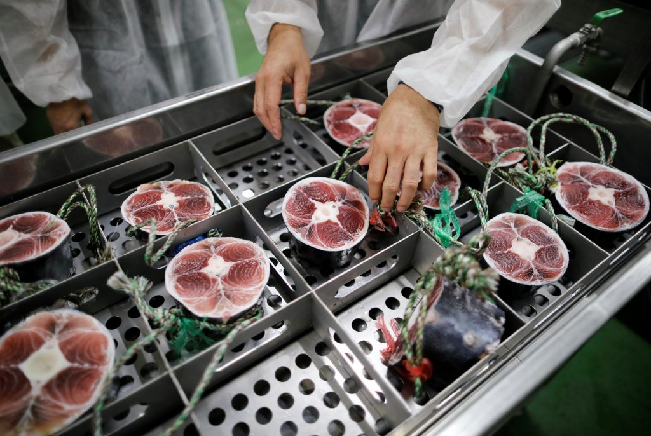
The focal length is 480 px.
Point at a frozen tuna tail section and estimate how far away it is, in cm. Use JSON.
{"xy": [454, 330], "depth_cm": 55.8}
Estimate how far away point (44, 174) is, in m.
0.74
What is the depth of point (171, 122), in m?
0.80
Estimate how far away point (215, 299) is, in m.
0.60
